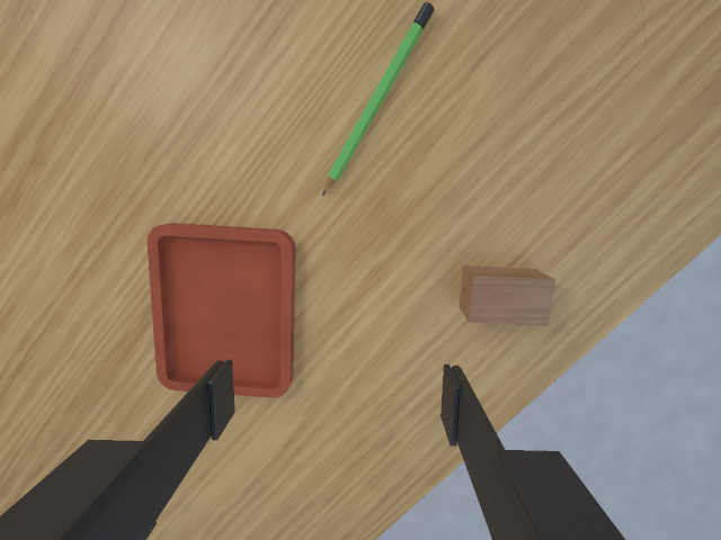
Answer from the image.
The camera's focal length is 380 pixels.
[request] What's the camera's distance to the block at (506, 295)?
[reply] 23.2 centimetres, roughly.
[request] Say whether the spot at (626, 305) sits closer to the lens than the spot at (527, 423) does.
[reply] yes
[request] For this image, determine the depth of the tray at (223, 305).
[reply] Estimated at 27.0 centimetres.
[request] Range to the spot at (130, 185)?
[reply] 25.7 centimetres from the camera.
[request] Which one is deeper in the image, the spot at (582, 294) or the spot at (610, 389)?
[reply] Looks like the spot at (610, 389).
